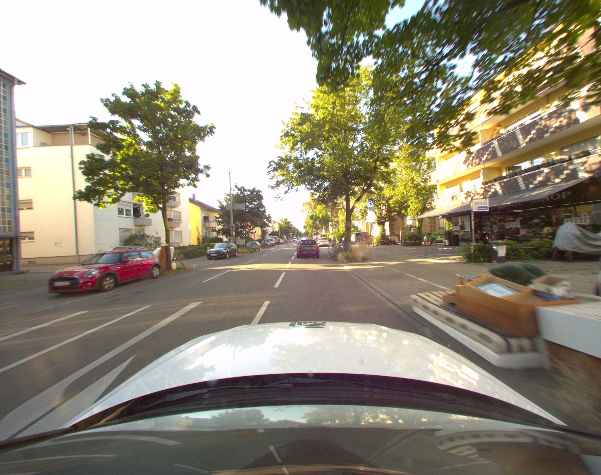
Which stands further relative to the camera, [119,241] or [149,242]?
[149,242]

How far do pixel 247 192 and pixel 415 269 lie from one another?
2351 cm

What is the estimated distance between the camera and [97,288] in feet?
25.2

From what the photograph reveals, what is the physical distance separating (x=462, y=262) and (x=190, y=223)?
41083mm

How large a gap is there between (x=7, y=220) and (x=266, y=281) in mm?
17761

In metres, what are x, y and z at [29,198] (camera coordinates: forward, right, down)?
(19.73, -24.18, -3.29)

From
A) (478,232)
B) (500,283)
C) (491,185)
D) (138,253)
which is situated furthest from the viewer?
(478,232)

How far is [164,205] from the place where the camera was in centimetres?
1259

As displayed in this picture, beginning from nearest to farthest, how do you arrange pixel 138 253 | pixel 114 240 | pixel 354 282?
pixel 354 282 → pixel 138 253 → pixel 114 240

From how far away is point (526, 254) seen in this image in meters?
9.68

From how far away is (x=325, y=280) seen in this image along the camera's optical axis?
26.2 ft

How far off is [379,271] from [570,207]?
61.5 feet

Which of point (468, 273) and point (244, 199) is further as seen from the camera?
point (244, 199)

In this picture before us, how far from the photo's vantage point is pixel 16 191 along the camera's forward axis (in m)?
14.0

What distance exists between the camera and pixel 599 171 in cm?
967

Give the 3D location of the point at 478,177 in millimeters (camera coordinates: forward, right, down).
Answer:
(18317, 14153, -4700)

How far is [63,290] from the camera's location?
24.3ft

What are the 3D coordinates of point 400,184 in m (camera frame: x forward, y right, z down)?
(22.38, 9.50, -5.13)

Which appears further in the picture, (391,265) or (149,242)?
(149,242)

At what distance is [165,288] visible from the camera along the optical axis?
783cm

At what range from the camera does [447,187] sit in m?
22.2

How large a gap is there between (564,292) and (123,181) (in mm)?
15029

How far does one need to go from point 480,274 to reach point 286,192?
13.0 m
